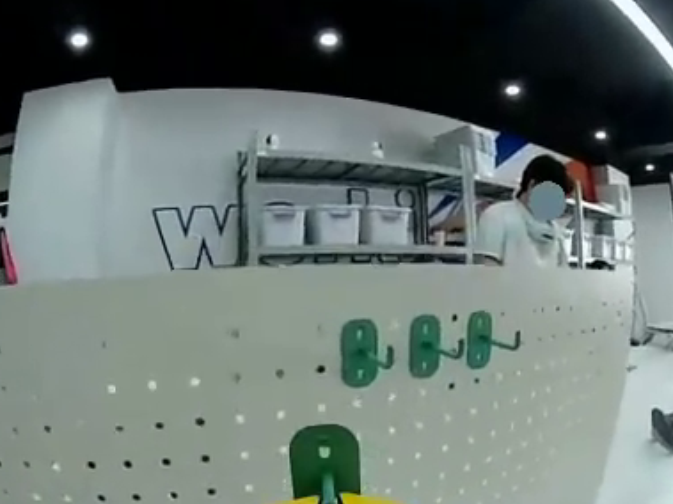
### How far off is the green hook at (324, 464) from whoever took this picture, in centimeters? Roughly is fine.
12

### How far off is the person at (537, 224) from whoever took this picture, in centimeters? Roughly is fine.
140

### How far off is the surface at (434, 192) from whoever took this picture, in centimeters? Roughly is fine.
319

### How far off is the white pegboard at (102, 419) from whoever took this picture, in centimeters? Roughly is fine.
18

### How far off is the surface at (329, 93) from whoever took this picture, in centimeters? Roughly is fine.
293

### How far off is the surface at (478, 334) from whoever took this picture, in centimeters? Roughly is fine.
27

